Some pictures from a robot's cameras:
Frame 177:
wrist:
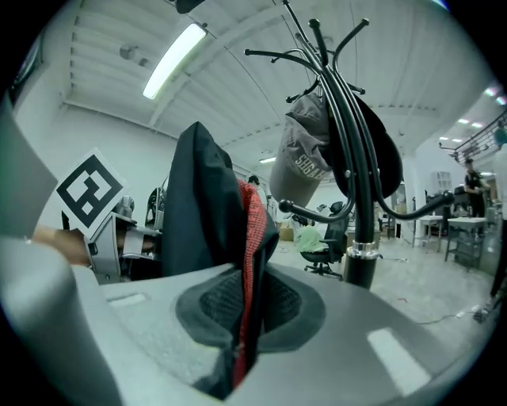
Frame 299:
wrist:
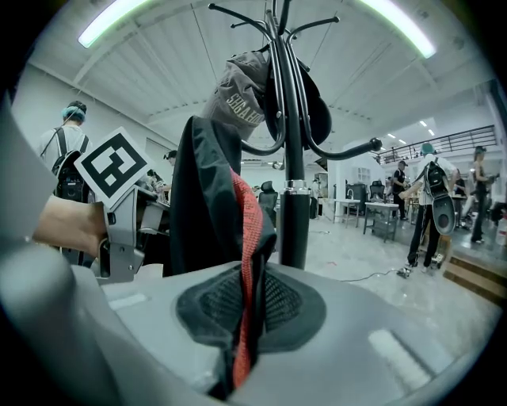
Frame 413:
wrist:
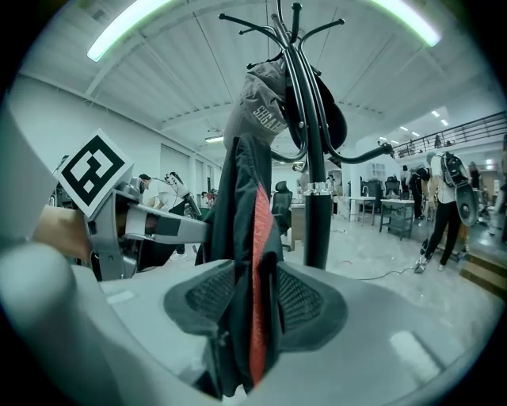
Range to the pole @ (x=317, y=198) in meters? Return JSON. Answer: {"result_m": 0.19}
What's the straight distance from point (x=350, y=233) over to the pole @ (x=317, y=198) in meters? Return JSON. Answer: {"result_m": 3.09}
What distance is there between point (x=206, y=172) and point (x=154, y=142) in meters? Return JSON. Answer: {"result_m": 2.00}
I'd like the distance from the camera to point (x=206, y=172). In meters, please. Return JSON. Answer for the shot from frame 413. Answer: {"result_m": 4.07}
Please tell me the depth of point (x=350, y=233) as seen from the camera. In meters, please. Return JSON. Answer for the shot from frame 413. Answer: {"result_m": 2.29}
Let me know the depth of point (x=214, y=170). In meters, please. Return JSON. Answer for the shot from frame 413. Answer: {"result_m": 4.33}
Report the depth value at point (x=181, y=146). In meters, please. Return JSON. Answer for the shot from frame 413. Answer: {"result_m": 3.27}
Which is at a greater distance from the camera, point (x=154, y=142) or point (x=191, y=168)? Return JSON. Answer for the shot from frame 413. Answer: {"result": "point (x=191, y=168)"}
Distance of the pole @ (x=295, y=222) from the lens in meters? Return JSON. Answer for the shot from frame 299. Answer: {"result_m": 0.17}
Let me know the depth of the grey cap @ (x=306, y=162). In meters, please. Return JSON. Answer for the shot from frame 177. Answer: {"result_m": 0.20}
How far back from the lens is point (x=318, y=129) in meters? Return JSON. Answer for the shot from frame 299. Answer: {"result_m": 0.18}
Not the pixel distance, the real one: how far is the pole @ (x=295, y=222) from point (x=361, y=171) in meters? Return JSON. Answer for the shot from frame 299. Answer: {"result_m": 5.06}
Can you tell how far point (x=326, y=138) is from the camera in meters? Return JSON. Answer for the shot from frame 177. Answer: {"result_m": 0.19}
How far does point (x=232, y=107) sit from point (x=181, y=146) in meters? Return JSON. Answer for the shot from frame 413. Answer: {"result_m": 2.26}
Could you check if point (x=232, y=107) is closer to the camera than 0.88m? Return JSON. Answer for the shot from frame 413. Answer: {"result": false}
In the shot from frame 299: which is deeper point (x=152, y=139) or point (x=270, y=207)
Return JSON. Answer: {"result": "point (x=152, y=139)"}
